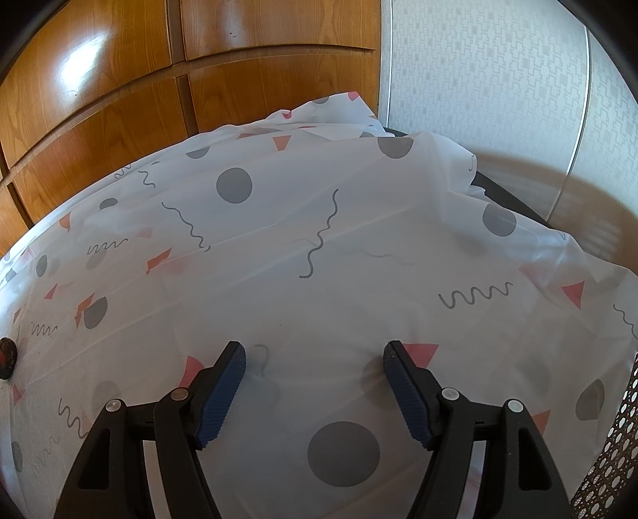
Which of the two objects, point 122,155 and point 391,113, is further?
point 391,113

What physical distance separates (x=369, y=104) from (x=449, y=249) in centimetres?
44.7

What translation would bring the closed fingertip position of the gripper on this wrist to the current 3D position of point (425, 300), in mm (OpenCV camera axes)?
(67, -23, 10)

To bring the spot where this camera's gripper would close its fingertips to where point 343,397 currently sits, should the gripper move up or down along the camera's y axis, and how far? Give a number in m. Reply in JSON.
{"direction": "down", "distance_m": 0.019}

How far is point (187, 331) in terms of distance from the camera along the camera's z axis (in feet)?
0.427

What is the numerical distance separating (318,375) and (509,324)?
129 mm

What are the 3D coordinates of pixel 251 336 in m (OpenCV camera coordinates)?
(-0.034, 0.031, 0.128)

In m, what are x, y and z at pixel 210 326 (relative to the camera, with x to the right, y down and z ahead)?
(-0.060, 0.028, 0.132)

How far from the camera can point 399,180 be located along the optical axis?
0.182 m

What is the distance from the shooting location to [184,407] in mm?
66

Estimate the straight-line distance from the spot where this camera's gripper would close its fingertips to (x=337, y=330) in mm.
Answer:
15

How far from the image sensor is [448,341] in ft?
0.394

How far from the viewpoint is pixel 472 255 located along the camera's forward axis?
164 millimetres

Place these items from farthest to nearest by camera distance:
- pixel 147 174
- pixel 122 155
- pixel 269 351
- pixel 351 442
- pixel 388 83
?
pixel 388 83 → pixel 122 155 → pixel 147 174 → pixel 269 351 → pixel 351 442

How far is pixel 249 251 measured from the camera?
6.74 inches

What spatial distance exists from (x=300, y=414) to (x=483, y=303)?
0.133m

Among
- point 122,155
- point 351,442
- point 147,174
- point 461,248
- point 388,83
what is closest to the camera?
point 351,442

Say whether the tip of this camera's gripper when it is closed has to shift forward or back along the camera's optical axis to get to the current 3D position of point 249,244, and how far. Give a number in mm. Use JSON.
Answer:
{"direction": "forward", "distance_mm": 47}

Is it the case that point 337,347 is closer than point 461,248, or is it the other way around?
point 337,347

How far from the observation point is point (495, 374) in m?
0.102

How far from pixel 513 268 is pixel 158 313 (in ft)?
0.886

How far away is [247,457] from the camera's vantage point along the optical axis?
0.281ft

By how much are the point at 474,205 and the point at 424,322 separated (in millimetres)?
112

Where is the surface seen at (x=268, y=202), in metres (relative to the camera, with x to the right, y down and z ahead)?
(-0.037, -0.061, 0.190)

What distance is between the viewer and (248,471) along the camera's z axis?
0.266 ft

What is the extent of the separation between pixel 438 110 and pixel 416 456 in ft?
1.636

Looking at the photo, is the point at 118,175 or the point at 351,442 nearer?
the point at 351,442
